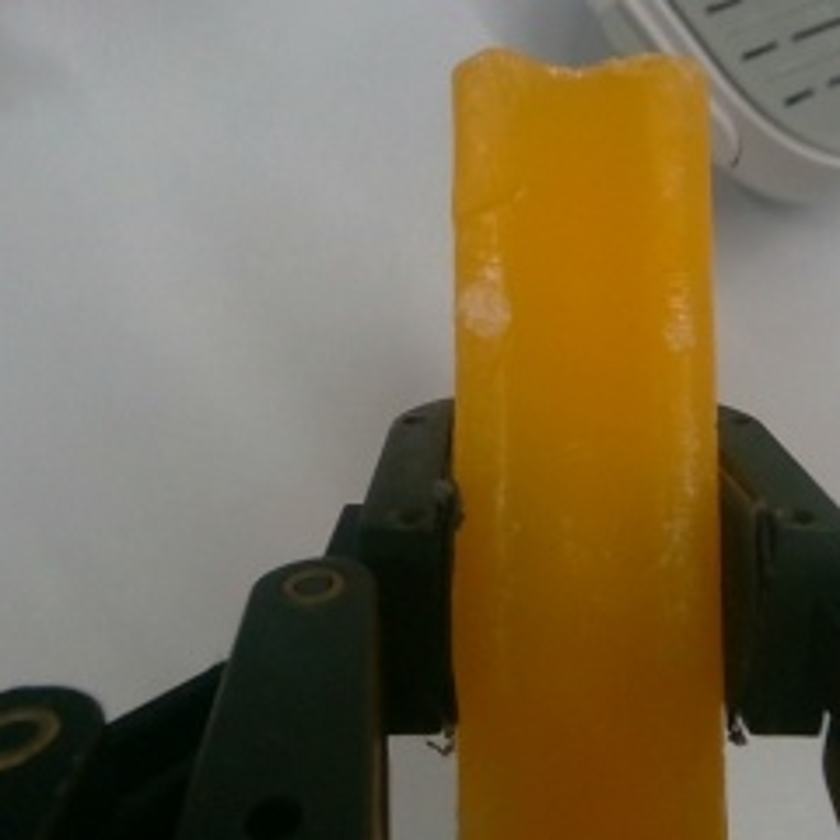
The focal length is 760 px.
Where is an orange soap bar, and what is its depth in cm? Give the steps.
Pixel: (586, 439)
Edge pixels: (455, 447), (714, 442)
Apparent size = √((714 − 455)² + (447 − 442)²) = 259 px
Physical size ≈ 2.9 cm
Depth = focal length × physical size ÷ apparent size = 760 × 2.9 ÷ 259 = 8.5 cm
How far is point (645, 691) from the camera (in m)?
0.082
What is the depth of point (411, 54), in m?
0.239
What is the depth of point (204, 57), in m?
0.238
